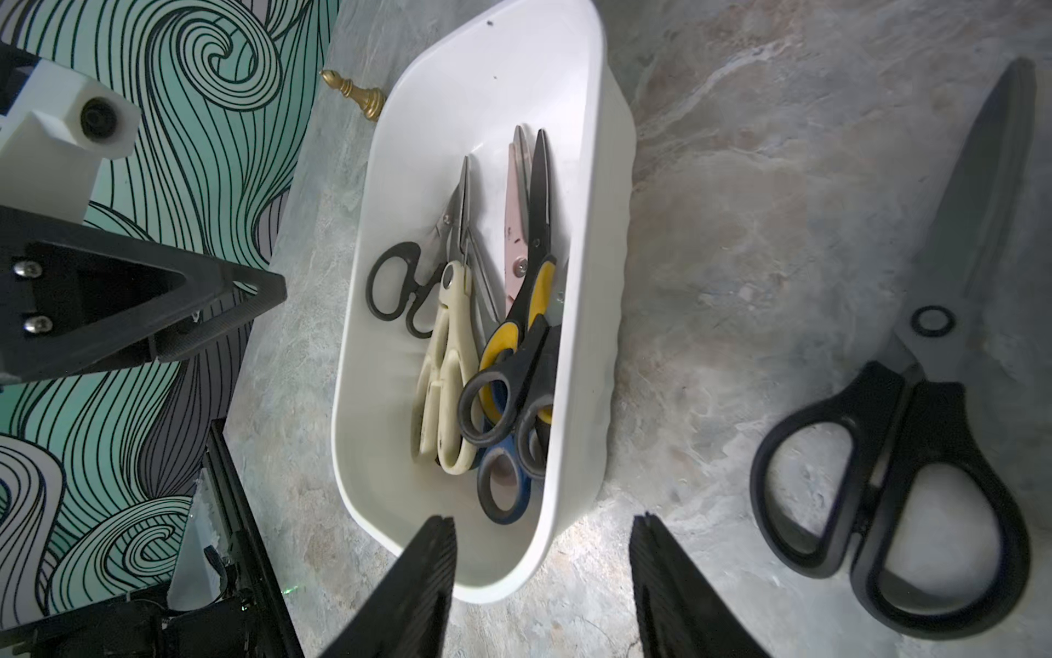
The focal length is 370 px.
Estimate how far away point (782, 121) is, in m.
0.16
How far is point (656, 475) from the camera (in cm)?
17.0
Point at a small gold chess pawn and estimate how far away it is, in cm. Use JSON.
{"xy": [370, 99], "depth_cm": 35.4}
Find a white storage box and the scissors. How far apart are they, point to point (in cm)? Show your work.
White storage box: pixel (520, 67), depth ≈ 20.4 cm
Scissors: pixel (451, 357), depth ≈ 22.1 cm
Offset across the image ≈ 15.7 cm
Depth offset = 22.1 − 20.4 = 1.7 cm
Total distance = √(offset across the image² + depth offset²) = √(15.7² + 1.7²) = 15.8 cm
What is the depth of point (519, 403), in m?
0.17
